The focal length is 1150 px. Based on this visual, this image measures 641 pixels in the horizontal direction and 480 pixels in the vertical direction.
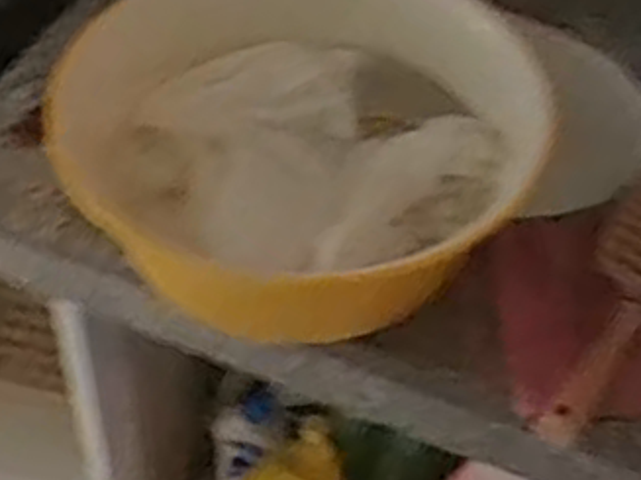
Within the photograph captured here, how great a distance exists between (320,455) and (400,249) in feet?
2.190

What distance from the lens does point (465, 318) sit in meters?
0.784

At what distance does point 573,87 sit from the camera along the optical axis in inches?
39.23

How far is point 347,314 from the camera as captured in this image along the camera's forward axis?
0.732m

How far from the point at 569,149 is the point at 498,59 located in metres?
0.197

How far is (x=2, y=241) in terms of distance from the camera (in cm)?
90.7

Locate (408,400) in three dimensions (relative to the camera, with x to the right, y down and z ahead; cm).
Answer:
(6.1, 11.4, 82.7)

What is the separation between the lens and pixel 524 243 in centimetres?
85.6

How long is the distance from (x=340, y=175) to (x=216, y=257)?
0.387 feet

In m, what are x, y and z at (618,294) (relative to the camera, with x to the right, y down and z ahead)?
(0.203, 0.038, 0.814)

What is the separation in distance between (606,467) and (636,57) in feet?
1.301

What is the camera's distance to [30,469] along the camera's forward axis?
5.382 feet

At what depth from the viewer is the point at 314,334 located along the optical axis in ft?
2.463

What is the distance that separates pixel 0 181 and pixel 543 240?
41.9 centimetres

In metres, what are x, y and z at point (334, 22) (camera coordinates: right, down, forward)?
(0.009, -0.164, 0.869)

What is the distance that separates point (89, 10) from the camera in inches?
41.36

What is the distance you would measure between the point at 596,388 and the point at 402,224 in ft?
0.535

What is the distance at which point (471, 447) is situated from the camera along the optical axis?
33.92 inches
